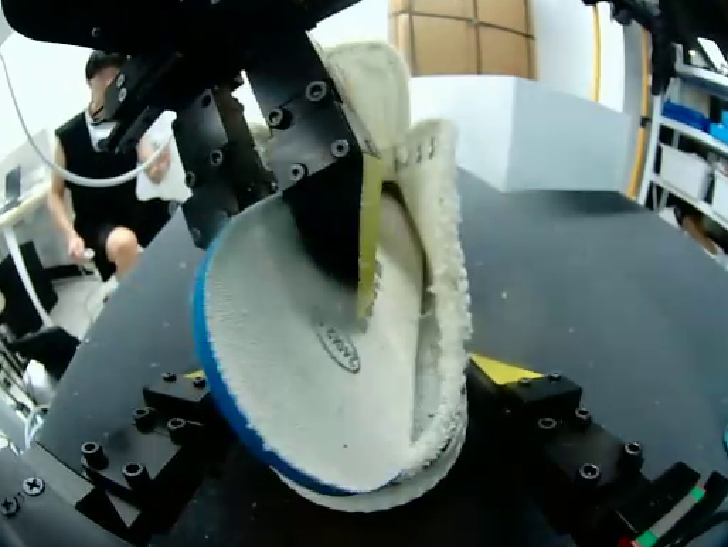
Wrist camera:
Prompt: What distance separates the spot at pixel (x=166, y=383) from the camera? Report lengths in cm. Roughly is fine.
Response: 7

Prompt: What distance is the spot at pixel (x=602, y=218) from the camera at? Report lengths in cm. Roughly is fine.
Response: 27

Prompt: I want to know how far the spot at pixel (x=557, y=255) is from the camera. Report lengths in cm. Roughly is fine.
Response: 20

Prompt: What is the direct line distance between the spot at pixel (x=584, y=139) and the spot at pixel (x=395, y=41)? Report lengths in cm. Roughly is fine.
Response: 118

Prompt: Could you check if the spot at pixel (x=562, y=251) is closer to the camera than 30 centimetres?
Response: yep

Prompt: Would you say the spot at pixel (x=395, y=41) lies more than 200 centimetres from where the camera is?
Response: nope

